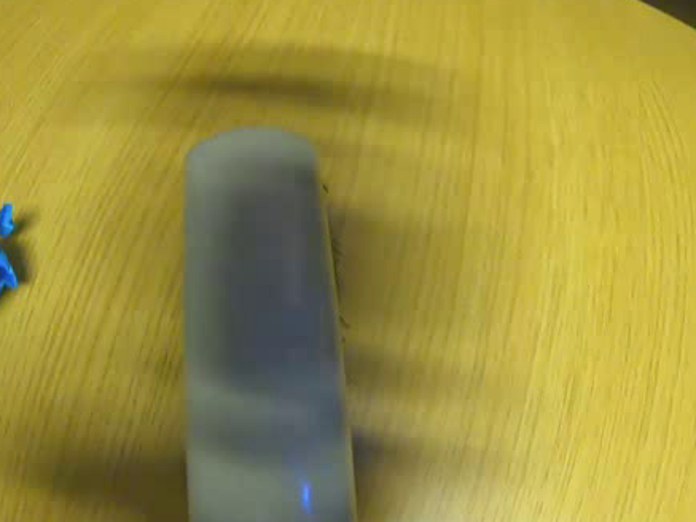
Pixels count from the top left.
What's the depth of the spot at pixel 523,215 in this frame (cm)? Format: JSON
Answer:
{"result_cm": 19.3}
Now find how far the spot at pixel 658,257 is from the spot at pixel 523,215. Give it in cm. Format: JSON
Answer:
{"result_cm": 7.1}
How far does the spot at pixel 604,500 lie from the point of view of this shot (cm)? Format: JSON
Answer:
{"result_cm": 15.7}
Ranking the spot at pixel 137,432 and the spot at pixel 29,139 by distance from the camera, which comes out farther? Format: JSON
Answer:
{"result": "spot at pixel 29,139"}
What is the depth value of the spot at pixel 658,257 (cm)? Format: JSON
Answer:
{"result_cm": 19.8}
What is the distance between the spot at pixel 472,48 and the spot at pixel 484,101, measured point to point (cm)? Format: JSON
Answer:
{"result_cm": 3.9}
